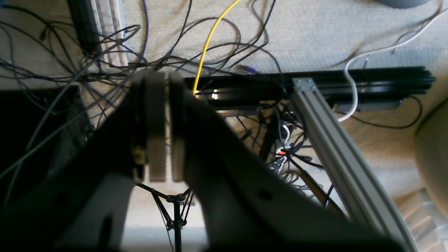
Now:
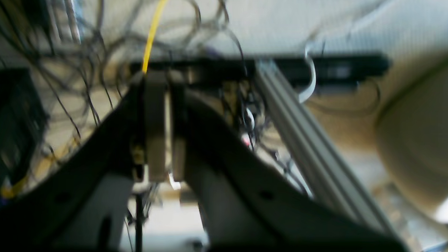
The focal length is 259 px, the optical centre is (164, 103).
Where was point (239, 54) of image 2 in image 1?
[277, 72]
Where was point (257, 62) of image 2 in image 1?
[295, 79]
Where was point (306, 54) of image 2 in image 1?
[346, 71]
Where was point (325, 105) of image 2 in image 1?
[364, 119]
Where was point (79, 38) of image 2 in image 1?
[125, 60]
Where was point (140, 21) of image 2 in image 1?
[182, 44]
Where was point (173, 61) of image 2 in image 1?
[212, 78]
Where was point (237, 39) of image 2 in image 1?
[276, 58]
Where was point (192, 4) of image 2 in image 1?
[232, 27]
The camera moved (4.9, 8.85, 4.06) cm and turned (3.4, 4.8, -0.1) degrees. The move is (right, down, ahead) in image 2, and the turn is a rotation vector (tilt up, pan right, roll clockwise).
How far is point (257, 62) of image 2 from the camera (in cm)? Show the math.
In image 1: (295, 79)
Lens distortion: small
Without the rotation = (295, 79) rotated by (-3.4, -4.8, 0.1) degrees = (268, 95)
Shift in y = 95 - 62 = 33 px
Pixels from centre = 95 - 103 = -8 px
Depth = (focal length * move down - pixels from centre * move ahead) / shift = (259 * 8.85 - (-8) * 4.06) / 33 = (2292.15 - (-32.48)) / 33 = 2324.63 / 33 = 70.4 cm
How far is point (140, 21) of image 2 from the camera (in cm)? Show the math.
In image 1: (182, 44)
Lens distortion: small
Without the rotation = (182, 44) rotated by (-3.4, -4.8, 0.1) degrees = (160, 60)
Shift in y = 60 - 21 = 39 px
Pixels from centre = 60 - 103 = -43 px
Depth = (focal length * move down - pixels from centre * move ahead) / shift = (259 * 8.85 - (-43) * 4.06) / 39 = (2292.15 - (-174.58)) / 39 = 2466.73 / 39 = 63.2 cm
